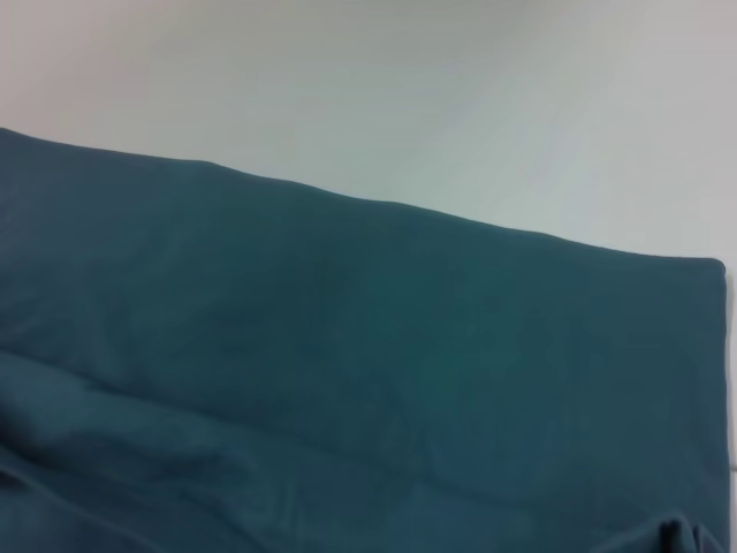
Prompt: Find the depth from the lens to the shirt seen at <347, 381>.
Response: 0.364 m from the camera.

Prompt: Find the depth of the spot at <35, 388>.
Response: 0.376 m from the camera.

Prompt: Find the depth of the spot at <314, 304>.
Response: 0.406 m from the camera.

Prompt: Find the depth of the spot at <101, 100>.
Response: 0.601 m from the camera.

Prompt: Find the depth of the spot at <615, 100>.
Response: 0.567 m from the camera.

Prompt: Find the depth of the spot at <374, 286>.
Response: 0.416 m from the camera.

